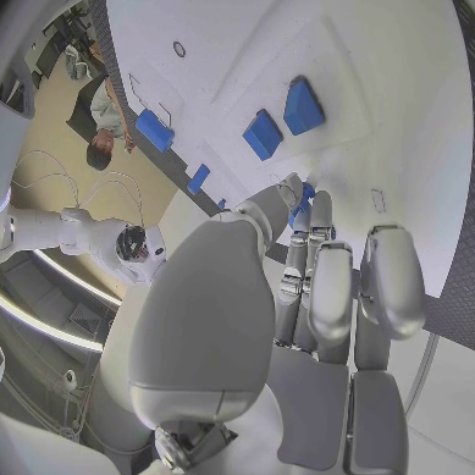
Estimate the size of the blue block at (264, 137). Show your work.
Physical size ≈ 2.0 cm
Edge pixels: (252, 121), (274, 149)
Size in pixels = √((274 − 252)² + (149 − 121)²) = 36 px
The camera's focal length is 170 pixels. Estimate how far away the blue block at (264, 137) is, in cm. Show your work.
Depth = focal length × physical size / size in pixels = 170 × 2.0 / 36 = 9.4 cm
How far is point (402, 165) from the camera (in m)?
0.07
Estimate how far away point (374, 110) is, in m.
0.06
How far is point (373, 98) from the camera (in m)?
0.06
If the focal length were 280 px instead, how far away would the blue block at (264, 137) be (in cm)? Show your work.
Depth = focal length × physical size / size in pixels = 280 × 2.0 / 36 = 15.6 cm
